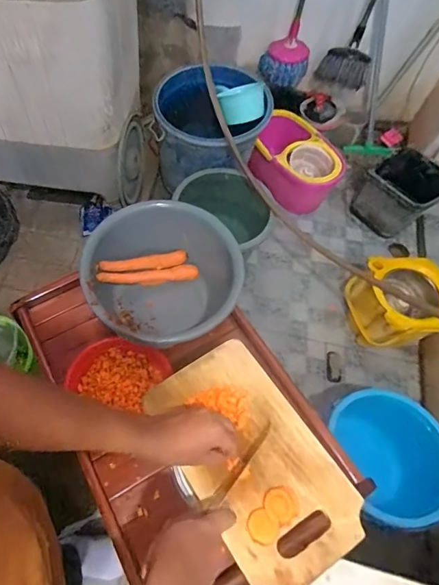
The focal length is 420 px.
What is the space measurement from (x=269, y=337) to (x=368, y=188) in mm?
733

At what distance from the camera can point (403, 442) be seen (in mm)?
1189

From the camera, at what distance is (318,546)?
57.8 centimetres

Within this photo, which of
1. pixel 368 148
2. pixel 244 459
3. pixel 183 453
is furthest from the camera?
pixel 368 148

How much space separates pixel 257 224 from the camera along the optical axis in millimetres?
1582

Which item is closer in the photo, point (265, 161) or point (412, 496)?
point (412, 496)

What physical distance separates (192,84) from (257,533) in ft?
4.478

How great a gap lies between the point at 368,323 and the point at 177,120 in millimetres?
967

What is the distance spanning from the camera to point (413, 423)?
118.4cm

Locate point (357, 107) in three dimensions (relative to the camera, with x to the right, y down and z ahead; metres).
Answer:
(0.564, -0.797, 1.860)

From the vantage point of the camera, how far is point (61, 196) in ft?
5.197

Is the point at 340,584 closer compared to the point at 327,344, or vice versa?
the point at 340,584

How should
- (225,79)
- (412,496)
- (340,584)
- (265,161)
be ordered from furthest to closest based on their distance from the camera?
(265,161)
(225,79)
(412,496)
(340,584)

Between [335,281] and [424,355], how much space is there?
36.5 cm

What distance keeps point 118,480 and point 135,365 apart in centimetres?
20.2

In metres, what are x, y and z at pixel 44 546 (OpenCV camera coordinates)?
(-0.186, 0.263, 0.428)

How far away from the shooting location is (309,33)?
1694 millimetres

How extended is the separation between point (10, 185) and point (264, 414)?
4.634 ft

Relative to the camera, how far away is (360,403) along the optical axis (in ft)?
4.050

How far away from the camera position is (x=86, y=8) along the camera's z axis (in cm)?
91.4

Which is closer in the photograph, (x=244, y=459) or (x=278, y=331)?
(x=244, y=459)

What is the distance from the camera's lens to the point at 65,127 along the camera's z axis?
4.197 ft

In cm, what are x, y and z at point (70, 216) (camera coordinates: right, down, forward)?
(-61.1, -31.4, 159.1)
